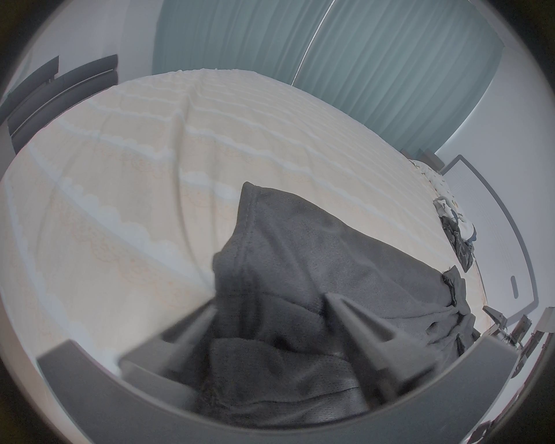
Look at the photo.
Measured in 3D, the distance from the spot at column 353, row 231 to the spot at column 298, row 153 is 13.2 cm.
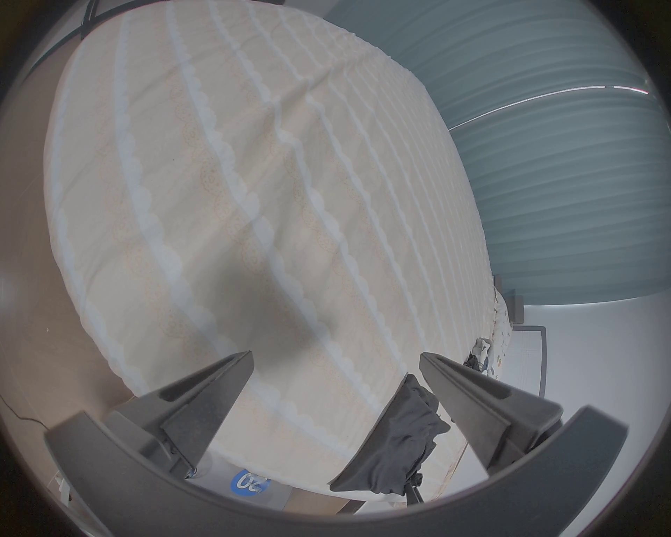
Measured in 3D, the distance from the spot at column 340, row 122 to the spot at column 250, row 201 is 19.0 cm.
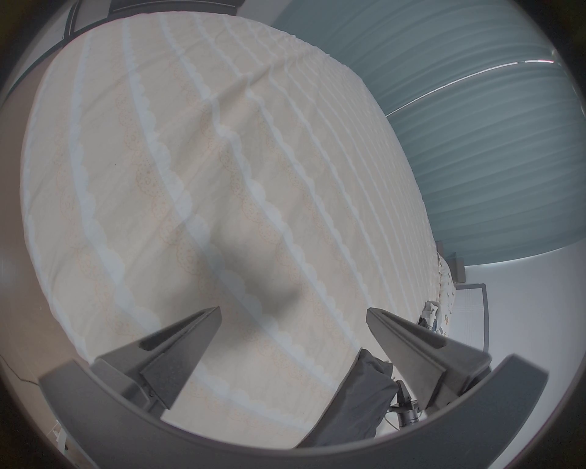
Measured in 3D, the distance from the spot at column 269, row 256 to the spot at column 211, row 260 is 5.8 cm.
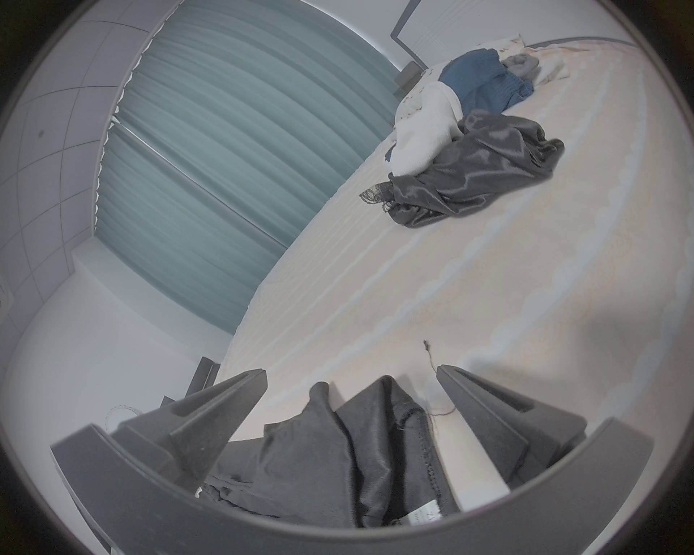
Measured in 3D, the distance from the spot at column 361, row 252 to the spot at column 483, row 324 is 23.3 cm.
